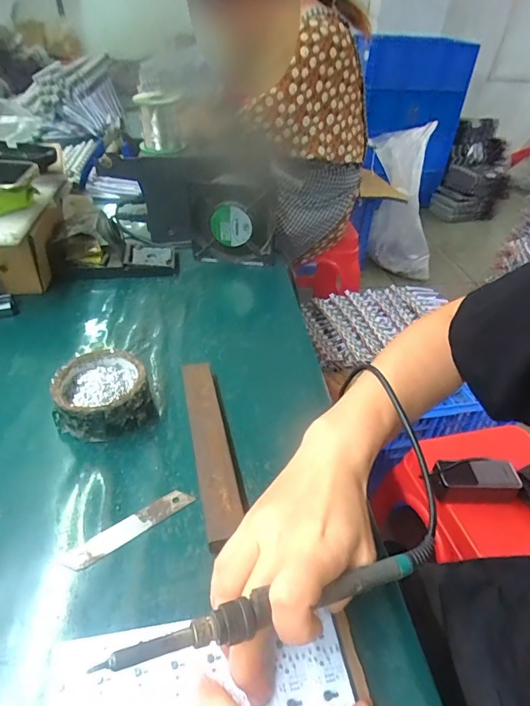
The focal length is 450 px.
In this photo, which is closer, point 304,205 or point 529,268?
point 529,268

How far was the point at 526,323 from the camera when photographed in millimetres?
323

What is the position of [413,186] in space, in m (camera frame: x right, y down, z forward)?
(0.677, -0.763, 2.034)

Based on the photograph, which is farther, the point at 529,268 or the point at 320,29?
the point at 320,29

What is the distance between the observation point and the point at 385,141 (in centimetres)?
217.1

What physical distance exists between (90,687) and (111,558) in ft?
0.265

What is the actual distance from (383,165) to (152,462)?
212.8cm

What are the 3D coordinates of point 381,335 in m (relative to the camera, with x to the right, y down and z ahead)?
(0.275, -0.040, 1.054)

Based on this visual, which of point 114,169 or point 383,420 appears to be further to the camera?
point 114,169

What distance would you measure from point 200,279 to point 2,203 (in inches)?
9.99

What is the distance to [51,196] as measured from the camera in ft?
2.007

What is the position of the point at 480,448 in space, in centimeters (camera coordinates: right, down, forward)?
(41.4, 18.3, 85.5)

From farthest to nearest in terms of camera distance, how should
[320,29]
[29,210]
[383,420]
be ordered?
1. [320,29]
2. [29,210]
3. [383,420]

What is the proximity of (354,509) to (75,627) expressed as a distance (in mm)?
194

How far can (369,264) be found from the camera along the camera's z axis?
2.075m

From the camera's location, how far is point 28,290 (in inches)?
23.79

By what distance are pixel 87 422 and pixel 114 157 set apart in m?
0.406

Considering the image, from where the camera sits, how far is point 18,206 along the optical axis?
20.92 inches

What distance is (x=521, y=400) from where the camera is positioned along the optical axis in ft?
1.164

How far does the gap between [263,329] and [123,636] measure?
1.152 feet

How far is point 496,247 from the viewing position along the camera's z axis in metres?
2.337

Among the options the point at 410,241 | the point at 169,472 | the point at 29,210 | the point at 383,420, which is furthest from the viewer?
the point at 410,241

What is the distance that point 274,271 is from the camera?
2.174ft
